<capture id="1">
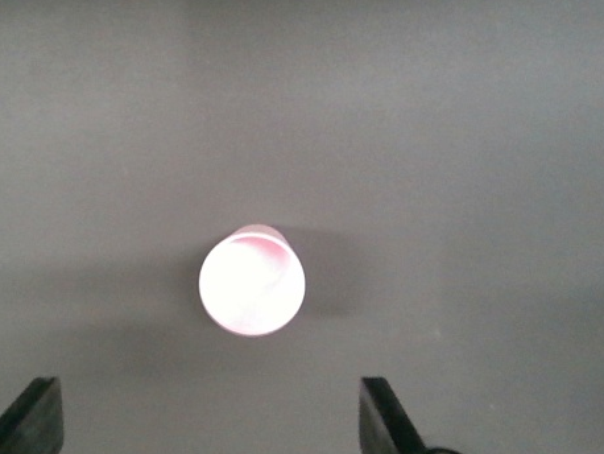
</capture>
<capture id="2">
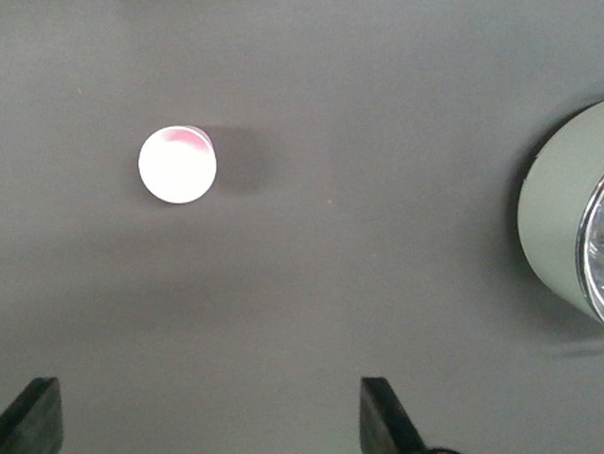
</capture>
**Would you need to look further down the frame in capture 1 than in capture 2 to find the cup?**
yes

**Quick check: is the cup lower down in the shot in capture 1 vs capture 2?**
yes

